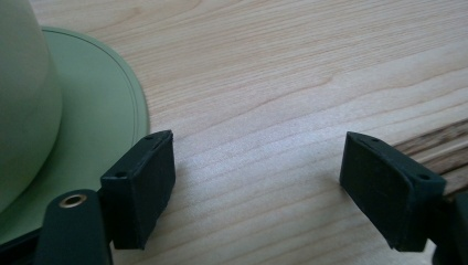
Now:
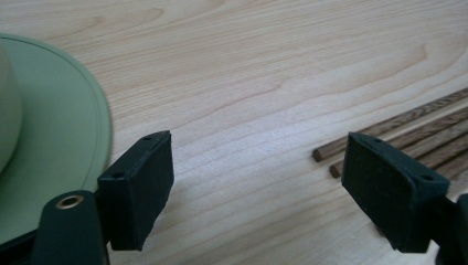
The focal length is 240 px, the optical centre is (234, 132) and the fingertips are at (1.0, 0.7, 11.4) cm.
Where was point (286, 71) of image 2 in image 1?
[337, 62]
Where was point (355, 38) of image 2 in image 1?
[419, 23]
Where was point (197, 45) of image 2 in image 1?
[237, 35]
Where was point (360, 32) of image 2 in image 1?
[426, 16]
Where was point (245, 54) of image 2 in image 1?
[290, 44]
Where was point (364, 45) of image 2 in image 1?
[432, 31]
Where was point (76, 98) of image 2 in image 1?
[114, 91]
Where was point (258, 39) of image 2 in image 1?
[305, 27]
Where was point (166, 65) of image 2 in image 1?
[204, 57]
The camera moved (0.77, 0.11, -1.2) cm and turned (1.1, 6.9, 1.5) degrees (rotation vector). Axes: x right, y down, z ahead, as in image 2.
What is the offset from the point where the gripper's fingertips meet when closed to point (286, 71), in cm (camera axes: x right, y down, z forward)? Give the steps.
Match in image 1: (337, 62)
Lens distortion: small
With the camera's turn undone = (337, 62) rotated by (-1.1, -6.9, -1.5) degrees = (302, 68)
Disparity in x = 302 - 286 = 16 px
Pixels from centre = 302 - 234 = 68 px
Depth = (focal length * move right - pixels from centre * move ahead) / disparity = (240 * 0.77 - 68 * (-1.2)) / 16 = (184.8 - (-81.6)) / 16 = 266.4 / 16 = 16.6 cm
Right of the camera = (x - centre x) * depth / focal length = (286 - 234) * 16.6 / 240 = 3.6 cm
Down from the camera = (y - centre y) * depth / focal length = (71 - 132) * 16.6 / 240 = -4.2 cm
From the fingertips = (right, down, depth) - fingertips = (3.6, -4.2, 16.6) - (1.0, 0.7, 11.4) = (2.6, -4.9, 5.2) cm
Is that point where the fingertips would close? no
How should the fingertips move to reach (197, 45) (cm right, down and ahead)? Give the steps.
Match in image 1: (237, 35)
Lens distortion: small
With the camera's turn undone = (237, 35) rotated by (-1.1, -6.9, -1.5) degrees = (206, 40)
Disparity in x = 206 - 197 = 9 px, too small to triangulate
Depth by eye ~ 16.1 cm
Right of the camera = (x - centre x) * depth / focal length = (197 - 234) * 16.1 / 240 = -2.5 cm
Down from the camera = (y - centre y) * depth / focal length = (45 - 132) * 16.1 / 240 = -5.8 cm
From the fingertips = (right, down, depth) - fingertips = (-2.5, -5.8, 16.1) - (1.0, 0.7, 11.4) = (-3.5, -6.5, 4.7) cm
Is that point where the fingertips would close? no
